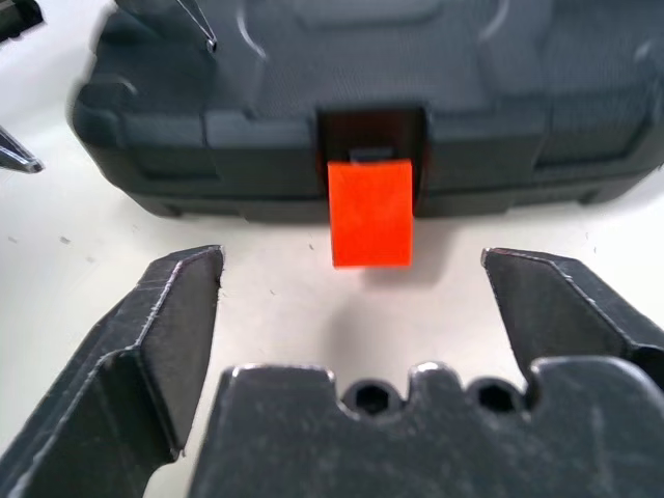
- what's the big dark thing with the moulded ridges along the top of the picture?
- it looks like a dark plastic case, seen only in part.
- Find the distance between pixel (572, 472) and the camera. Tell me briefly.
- Pixel (572, 472) sits 4.3 cm from the camera.
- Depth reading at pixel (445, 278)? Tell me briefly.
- The distance between the lens and pixel (445, 278) is 15.9 cm.
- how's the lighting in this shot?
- bright, with a washed-out pale surface
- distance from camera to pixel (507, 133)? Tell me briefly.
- The distance between the lens and pixel (507, 133) is 13.2 cm.
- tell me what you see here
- a gripper's dark jaws are open in front of a dark plastic case with a bright orange-red latch, on a pale surface.
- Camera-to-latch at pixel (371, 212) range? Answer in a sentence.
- The camera is separated from the latch at pixel (371, 212) by 13.7 cm.
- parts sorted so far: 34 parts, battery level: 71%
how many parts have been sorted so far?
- 34 parts have been sorted so far.
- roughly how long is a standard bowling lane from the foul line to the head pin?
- about 18 metres (60 feet)
